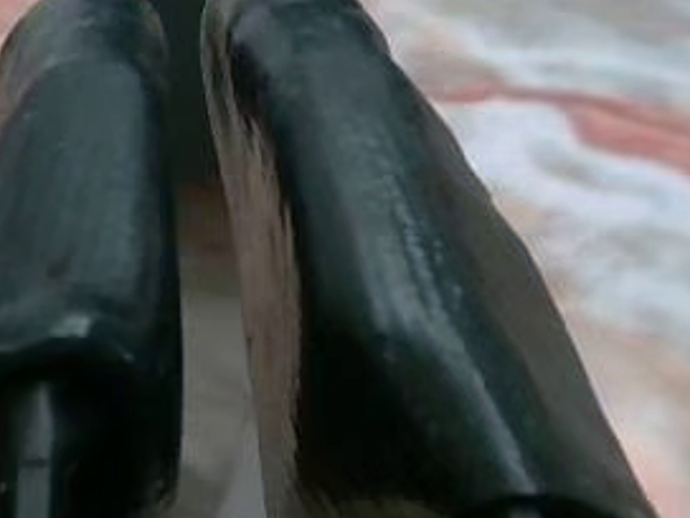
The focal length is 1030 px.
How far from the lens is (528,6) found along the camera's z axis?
1.127 ft

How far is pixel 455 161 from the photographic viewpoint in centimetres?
7.8

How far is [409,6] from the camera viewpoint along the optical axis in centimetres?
34.7

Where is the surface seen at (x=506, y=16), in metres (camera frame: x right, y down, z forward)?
(0.052, -0.079, 0.338)

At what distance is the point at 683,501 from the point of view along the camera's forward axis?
0.195 meters

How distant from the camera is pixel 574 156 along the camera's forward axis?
277 millimetres

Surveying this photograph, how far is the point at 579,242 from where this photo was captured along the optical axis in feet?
0.822

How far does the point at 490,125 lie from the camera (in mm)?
288

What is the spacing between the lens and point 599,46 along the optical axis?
12.64 inches

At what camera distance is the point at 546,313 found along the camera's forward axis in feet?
0.265
